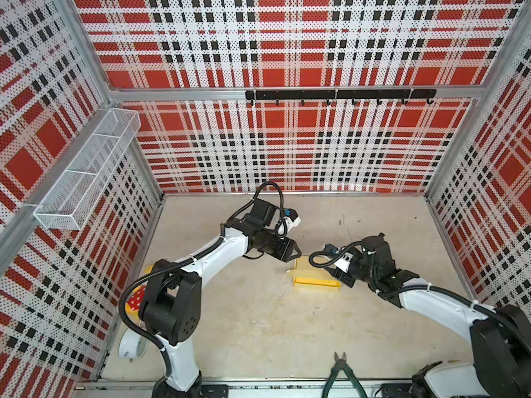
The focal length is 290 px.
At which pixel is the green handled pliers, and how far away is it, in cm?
(340, 363), 80.3 cm
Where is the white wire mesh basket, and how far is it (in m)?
(91, 168), 0.781 m
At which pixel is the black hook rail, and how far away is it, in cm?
(251, 96), 90.1 cm
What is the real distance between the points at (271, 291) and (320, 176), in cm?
55.6
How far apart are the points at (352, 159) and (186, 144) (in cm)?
65.4
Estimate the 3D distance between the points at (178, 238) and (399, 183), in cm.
94.0
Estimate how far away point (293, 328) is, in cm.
87.4
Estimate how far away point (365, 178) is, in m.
1.24
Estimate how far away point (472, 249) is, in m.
1.01
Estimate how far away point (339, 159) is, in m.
1.17
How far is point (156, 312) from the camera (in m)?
0.50
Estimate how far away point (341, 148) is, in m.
1.13
